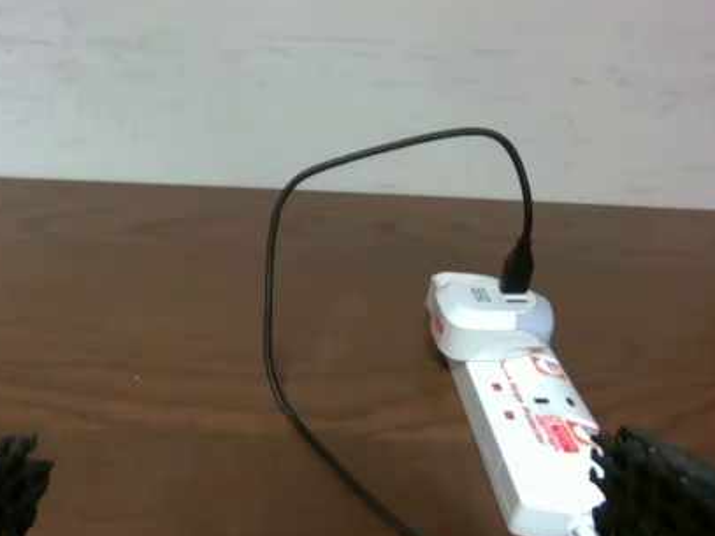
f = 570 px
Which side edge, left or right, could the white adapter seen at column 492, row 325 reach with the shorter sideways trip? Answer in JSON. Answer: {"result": "right"}
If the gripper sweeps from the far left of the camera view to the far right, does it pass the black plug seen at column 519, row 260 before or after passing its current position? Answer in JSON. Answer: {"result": "after"}
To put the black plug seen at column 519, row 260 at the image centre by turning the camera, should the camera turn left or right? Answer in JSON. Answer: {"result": "right"}
